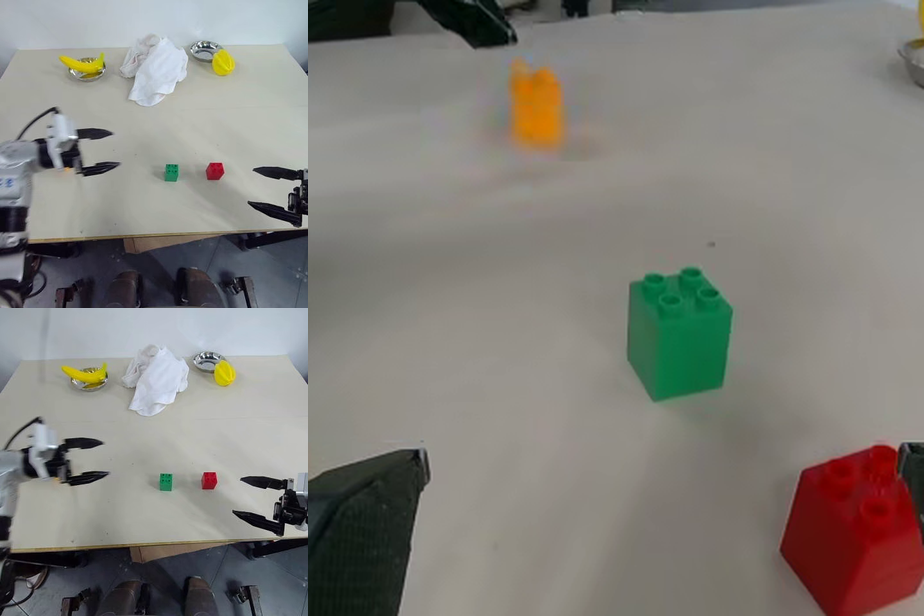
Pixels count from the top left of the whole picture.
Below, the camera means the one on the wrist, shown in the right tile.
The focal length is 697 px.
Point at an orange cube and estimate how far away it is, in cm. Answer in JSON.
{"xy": [534, 104], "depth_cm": 46.4}
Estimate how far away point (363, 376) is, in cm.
28.4
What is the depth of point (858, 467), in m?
0.197
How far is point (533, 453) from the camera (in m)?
0.252
